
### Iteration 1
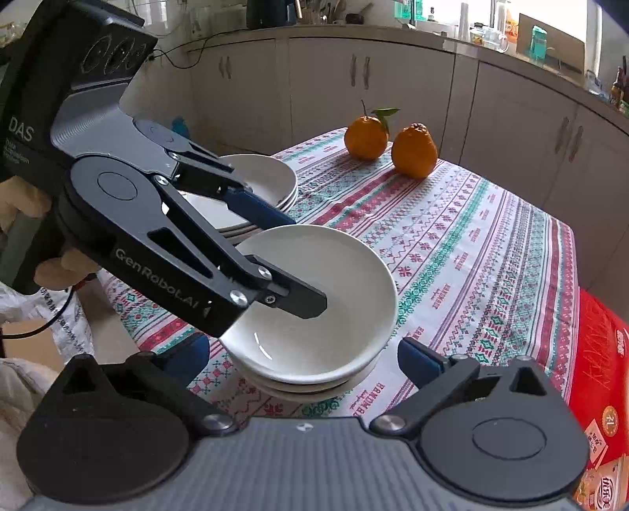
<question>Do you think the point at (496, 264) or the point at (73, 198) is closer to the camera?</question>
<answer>point at (73, 198)</answer>
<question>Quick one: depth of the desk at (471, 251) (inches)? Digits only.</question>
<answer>13.0</answer>
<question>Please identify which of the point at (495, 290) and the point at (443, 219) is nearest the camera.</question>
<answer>point at (495, 290)</answer>
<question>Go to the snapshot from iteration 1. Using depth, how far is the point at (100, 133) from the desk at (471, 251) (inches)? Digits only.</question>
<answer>15.2</answer>
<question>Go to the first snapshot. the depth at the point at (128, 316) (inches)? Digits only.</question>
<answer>10.2</answer>

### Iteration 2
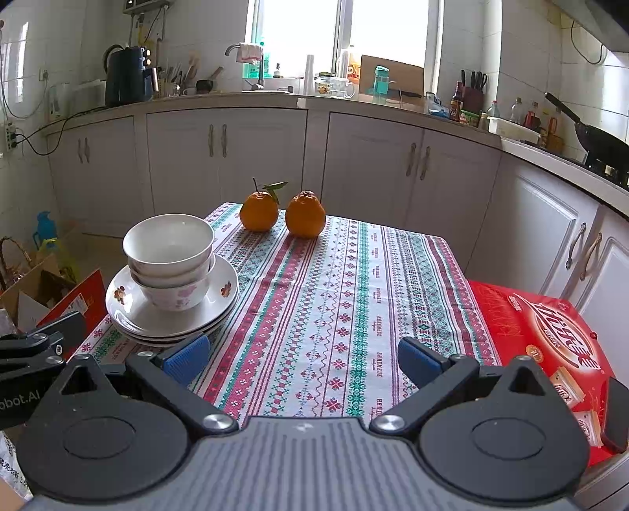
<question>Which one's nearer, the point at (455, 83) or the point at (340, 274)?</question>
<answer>point at (340, 274)</answer>
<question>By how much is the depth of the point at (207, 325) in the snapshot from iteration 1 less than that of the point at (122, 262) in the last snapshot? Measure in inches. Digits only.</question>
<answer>51.2</answer>
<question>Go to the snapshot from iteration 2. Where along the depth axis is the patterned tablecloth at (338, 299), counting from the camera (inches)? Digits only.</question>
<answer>17.1</answer>
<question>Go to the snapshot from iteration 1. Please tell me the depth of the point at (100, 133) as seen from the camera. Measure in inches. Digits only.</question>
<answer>4.0</answer>
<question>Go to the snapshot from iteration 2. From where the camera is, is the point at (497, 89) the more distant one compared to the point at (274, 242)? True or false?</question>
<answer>true</answer>
